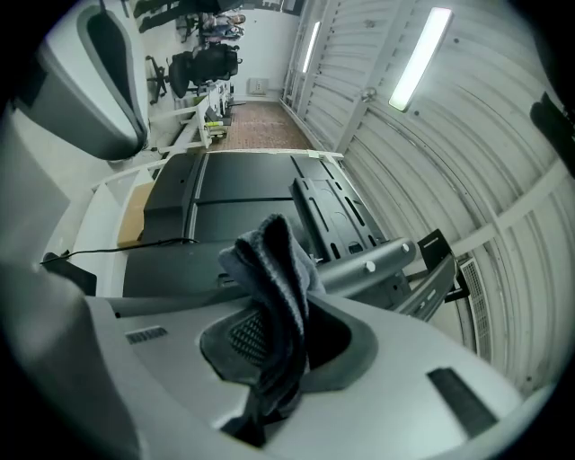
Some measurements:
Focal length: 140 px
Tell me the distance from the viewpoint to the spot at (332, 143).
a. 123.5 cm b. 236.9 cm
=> b.
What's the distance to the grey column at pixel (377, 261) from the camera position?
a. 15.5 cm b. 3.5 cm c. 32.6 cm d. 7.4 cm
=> a.
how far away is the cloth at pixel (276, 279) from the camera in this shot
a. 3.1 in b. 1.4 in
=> a.
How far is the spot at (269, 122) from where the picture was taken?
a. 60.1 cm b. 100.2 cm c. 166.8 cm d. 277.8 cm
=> d.
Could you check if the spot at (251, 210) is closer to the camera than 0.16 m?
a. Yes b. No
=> b.
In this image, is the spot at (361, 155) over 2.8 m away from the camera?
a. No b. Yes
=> a.
